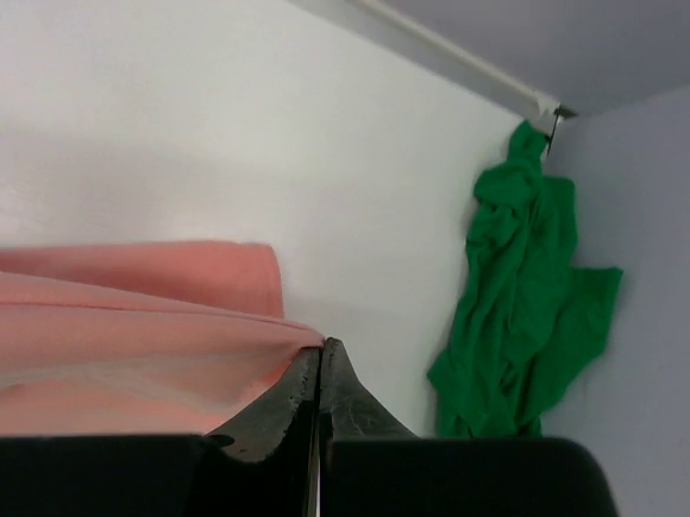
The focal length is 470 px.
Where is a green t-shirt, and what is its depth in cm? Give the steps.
Location: (518, 309)
Opposite edges: (466, 274), (613, 311)
Apparent span = √((613 - 466)² + (311 - 274)²) = 152 px
Actual span ≈ 12.3 cm
Distance from the camera = focal length · actual span / apparent span = 470 · 12.3 / 152 = 38.0 cm
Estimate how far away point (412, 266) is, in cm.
40.8
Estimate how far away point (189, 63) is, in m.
0.323
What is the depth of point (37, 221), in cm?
29.4
